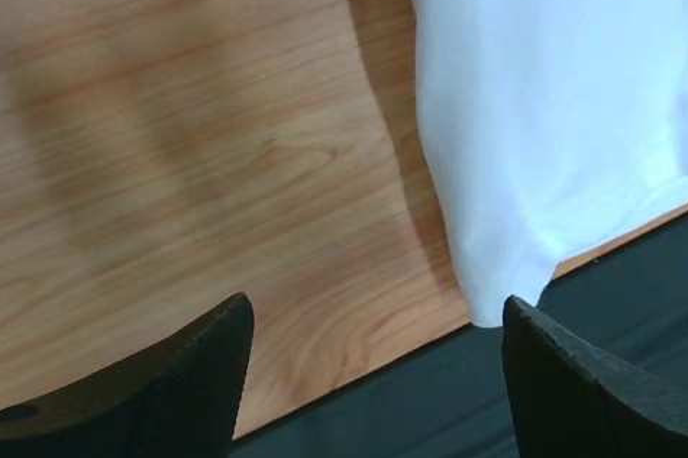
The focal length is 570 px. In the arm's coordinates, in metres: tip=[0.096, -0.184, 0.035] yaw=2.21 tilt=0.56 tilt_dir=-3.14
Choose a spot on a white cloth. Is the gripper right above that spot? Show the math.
White cloth: pixel (624, 41)
Spot straight below the gripper: (341, 265)
Gap right in the image ≈ 0.087 m
Gap up in the image ≈ 0.065 m
Image right, in the arm's axes = (cos(yaw), sin(yaw)) = (cos(2.21), sin(2.21)) = (-0.597, 0.803)
Image up, in the arm's axes = (-sin(yaw), cos(yaw)) = (-0.803, -0.597)
Move = gap right · image right + gap up · image up = 0.087 · (-0.597, 0.803) + 0.065 · (-0.803, -0.597) = (-0.104, 0.031) m
Goal = tip + move = (0.096, -0.184) + (-0.104, 0.031) = (-0.008, -0.153) m
Length of the move = √((-0.104)² + 0.031²) = 0.109 m
Lined up (within 0.02 m)? 0.109 ≥ 0.02, so no
